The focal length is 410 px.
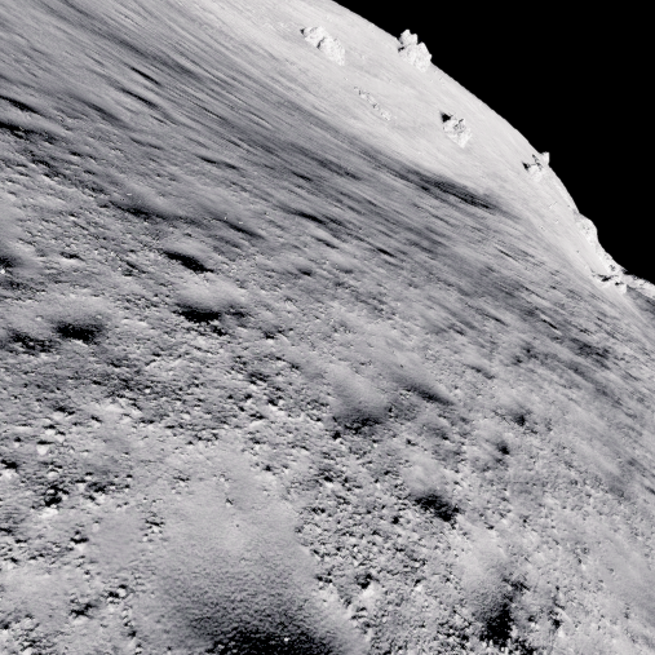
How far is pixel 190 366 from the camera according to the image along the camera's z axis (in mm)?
4000

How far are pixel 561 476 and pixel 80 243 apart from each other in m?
7.57

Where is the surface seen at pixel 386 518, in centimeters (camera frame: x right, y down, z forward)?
(55, 178, 405)

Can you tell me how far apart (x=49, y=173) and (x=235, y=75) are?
24365 millimetres

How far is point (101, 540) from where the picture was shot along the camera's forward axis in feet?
8.35

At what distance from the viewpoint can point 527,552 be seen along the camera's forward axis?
4.92 metres

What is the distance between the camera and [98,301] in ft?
12.9

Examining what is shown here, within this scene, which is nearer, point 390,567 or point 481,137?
point 390,567

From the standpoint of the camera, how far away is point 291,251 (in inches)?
296

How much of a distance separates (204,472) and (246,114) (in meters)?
16.8

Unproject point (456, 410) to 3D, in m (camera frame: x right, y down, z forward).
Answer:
(1.94, 1.23, 6.44)

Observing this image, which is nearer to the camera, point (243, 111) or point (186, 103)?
point (186, 103)

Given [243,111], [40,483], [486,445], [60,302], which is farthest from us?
[243,111]

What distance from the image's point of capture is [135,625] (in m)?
2.37

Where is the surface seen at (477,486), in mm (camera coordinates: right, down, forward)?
(1822, 1923, 5289)

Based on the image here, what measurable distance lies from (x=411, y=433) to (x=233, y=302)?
2.77 m

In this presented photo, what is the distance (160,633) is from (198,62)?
79.1 ft

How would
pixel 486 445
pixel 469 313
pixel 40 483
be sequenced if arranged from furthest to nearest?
pixel 469 313 > pixel 486 445 > pixel 40 483

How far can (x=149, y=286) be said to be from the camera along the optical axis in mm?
4529

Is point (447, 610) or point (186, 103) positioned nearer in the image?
point (447, 610)

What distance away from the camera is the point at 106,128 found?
7.28 meters

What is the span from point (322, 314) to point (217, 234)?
2.09m

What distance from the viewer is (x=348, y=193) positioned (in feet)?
47.7
